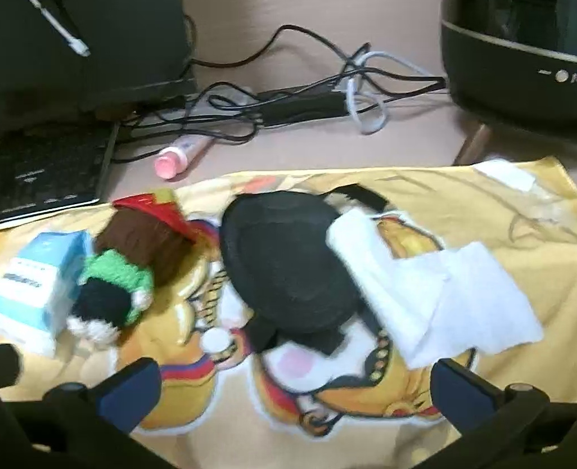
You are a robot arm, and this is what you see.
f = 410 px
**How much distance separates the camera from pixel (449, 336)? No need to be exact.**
25 cm from the camera.

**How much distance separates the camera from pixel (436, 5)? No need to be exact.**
48 cm from the camera.

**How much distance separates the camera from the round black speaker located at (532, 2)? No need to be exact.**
29 cm from the camera.

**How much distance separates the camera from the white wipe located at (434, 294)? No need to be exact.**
27 cm from the camera.

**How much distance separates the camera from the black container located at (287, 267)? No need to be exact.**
29 cm from the camera.

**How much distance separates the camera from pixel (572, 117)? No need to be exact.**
33 cm from the camera.

